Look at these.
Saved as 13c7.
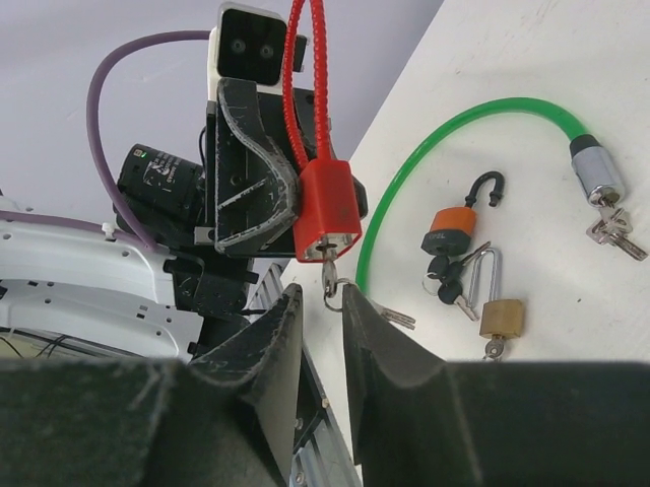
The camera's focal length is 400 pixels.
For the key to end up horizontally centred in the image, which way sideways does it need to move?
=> left
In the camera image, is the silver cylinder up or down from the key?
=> up
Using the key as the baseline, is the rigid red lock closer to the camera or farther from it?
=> closer
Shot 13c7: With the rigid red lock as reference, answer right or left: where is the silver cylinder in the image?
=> right
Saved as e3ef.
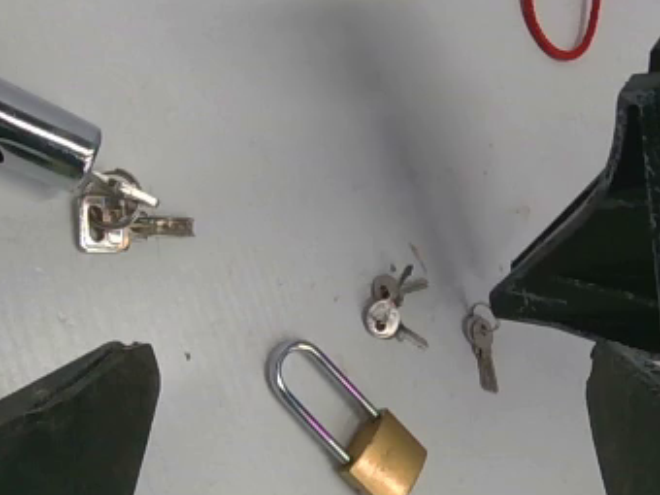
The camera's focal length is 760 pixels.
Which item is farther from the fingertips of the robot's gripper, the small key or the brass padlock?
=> small key
